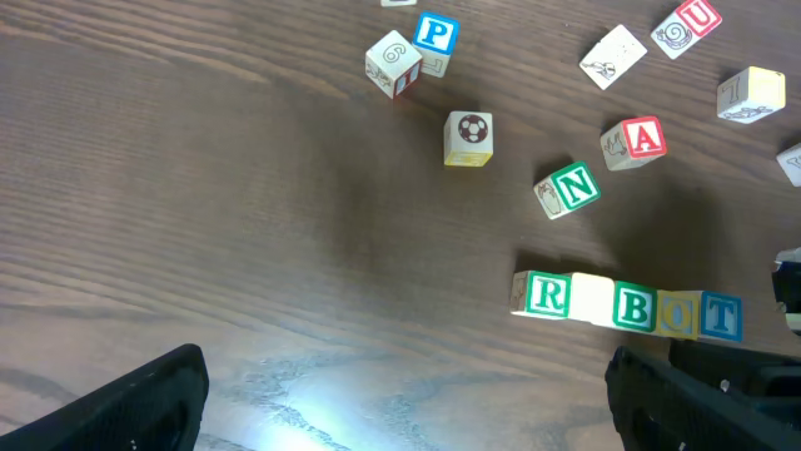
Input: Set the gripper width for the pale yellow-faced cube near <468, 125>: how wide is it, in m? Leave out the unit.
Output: 0.033
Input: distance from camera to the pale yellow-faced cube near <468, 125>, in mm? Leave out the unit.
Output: 283
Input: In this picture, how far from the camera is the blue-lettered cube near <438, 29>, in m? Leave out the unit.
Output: 0.296
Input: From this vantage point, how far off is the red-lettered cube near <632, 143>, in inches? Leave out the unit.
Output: 11.5
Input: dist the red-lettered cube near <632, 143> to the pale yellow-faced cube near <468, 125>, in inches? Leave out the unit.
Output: 4.8
